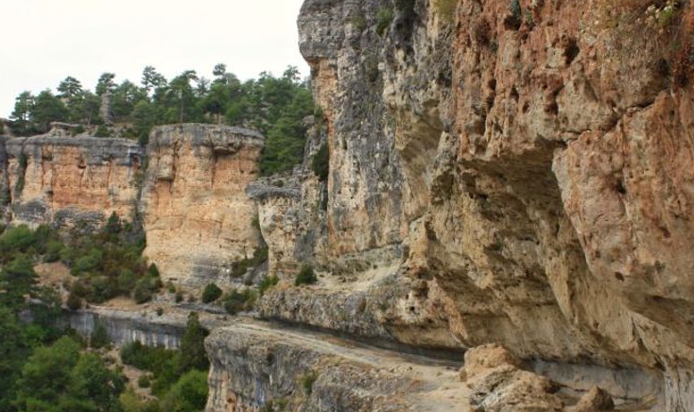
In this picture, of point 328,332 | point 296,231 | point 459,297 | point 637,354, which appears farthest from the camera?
point 296,231

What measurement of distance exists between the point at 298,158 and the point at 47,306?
57.7 feet

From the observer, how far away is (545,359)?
1317 centimetres

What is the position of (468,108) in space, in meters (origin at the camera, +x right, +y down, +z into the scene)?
(1.44, -1.16, 9.35)

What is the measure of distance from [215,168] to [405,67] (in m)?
33.3

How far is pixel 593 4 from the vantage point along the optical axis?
235 inches

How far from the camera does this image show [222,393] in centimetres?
2760

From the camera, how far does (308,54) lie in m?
32.8

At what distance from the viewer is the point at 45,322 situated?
1797 inches

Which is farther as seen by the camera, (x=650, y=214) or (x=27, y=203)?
(x=27, y=203)

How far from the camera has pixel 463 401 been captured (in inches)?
504

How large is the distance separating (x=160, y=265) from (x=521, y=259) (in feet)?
133

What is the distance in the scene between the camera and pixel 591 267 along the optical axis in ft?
22.7

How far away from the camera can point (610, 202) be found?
20.9 feet

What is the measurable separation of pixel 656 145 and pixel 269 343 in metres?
20.5

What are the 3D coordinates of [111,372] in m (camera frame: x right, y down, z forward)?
(-10.72, 7.58, 35.06)

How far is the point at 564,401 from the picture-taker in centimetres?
1150

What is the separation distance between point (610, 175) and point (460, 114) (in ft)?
11.5

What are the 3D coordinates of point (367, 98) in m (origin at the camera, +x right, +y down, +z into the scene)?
(0.72, -3.86, 28.24)

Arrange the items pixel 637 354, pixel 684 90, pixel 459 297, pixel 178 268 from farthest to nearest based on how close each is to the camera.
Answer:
pixel 178 268, pixel 459 297, pixel 637 354, pixel 684 90

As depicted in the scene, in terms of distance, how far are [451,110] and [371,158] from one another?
54.3ft

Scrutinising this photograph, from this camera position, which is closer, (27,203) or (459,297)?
(459,297)

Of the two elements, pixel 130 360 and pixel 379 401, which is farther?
pixel 130 360
